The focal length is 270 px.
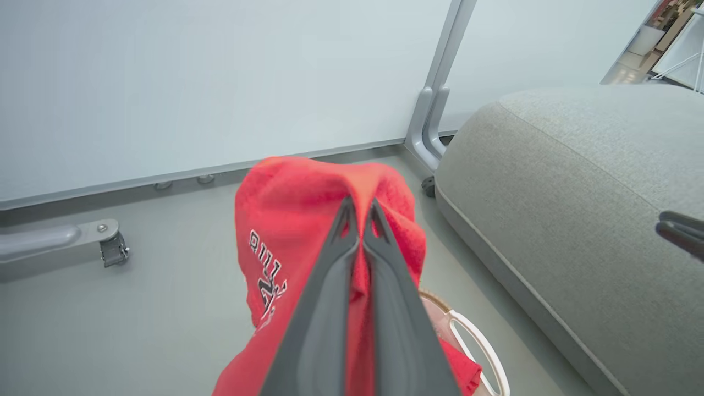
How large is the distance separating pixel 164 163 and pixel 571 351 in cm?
80.8

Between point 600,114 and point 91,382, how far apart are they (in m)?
0.89

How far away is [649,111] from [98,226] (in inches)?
39.95

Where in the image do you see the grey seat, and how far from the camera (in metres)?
[578,181], 0.372 metres

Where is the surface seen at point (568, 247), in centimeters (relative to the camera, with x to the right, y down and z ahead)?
(31.6, 8.5, 38.3)

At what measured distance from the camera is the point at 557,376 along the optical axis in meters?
0.46

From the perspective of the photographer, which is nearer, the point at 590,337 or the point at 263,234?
the point at 263,234

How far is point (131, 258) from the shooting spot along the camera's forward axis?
488 mm

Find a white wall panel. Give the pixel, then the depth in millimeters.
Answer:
(220, 82), 479 millimeters

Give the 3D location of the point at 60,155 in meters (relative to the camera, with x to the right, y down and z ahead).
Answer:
(-0.503, -0.057, 0.435)

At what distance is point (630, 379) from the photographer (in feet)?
1.11

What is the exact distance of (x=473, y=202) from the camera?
0.52 meters

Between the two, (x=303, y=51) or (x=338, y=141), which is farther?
(x=338, y=141)

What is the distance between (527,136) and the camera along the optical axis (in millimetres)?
431

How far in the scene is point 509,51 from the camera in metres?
0.76

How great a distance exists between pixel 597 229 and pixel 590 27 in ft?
2.98

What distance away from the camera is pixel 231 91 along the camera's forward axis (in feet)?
1.64

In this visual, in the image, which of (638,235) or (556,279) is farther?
(556,279)

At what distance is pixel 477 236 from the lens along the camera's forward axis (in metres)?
0.53
